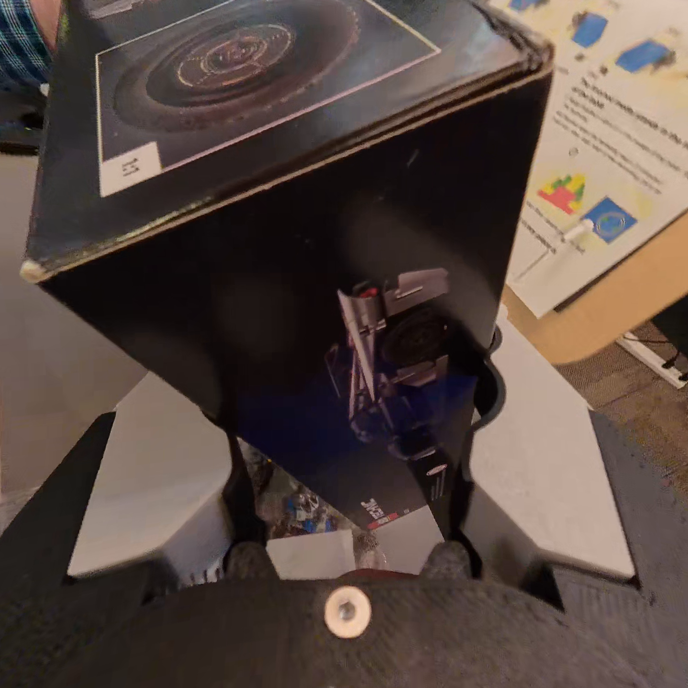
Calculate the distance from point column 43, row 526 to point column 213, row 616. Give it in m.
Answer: 0.036 meters
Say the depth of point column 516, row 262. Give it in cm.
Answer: 31.3 centimeters
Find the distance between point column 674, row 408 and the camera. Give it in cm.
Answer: 124.5 centimeters
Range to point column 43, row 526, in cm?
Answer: 6.4 centimeters
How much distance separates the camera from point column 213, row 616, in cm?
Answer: 4.9 centimeters
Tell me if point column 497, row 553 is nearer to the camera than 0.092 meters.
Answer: yes
